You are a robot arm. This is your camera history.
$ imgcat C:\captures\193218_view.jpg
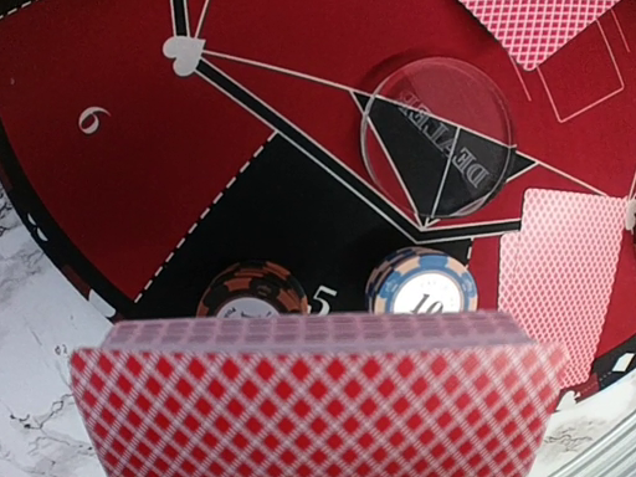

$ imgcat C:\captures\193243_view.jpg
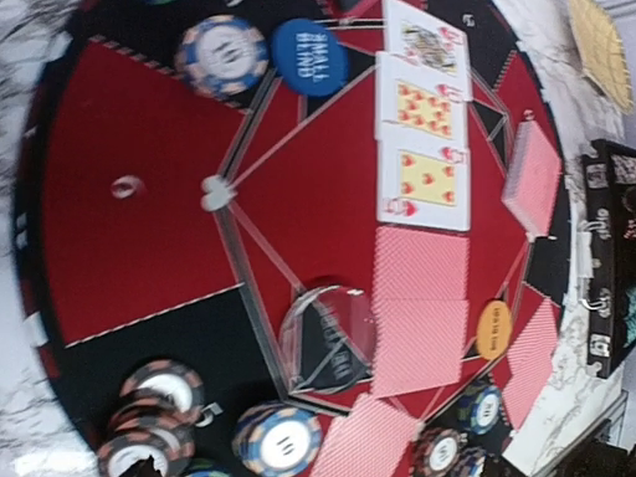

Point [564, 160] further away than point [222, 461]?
Yes.

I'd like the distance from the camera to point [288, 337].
21.2 cm.

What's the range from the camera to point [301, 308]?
21.5 cm.

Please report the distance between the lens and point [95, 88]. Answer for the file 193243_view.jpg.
16.5 cm.

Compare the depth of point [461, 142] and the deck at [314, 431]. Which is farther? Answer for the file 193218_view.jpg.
Point [461, 142].

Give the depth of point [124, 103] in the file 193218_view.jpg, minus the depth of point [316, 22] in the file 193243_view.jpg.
-8.8 cm.

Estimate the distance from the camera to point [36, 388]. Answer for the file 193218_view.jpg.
16.8 cm.

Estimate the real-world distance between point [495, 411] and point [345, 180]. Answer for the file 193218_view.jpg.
11.8 cm.

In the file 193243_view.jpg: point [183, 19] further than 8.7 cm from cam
Yes.

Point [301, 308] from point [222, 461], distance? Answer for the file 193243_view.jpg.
9.2 cm.

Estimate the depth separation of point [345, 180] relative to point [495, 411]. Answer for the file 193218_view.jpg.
11.0 cm.

